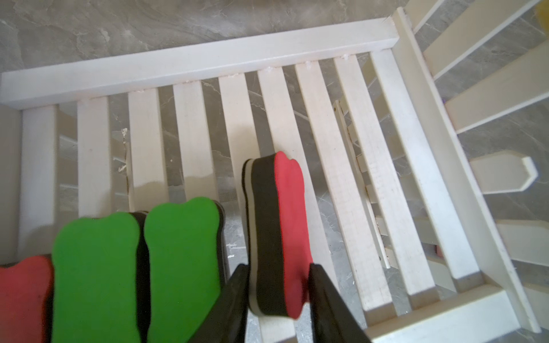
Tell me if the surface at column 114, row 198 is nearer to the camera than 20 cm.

Yes

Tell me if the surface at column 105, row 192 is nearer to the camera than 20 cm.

Yes

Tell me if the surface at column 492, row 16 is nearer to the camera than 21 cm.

Yes

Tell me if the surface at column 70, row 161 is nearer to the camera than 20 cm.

Yes

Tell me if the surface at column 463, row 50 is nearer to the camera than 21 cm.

Yes

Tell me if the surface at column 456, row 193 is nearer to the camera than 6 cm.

No

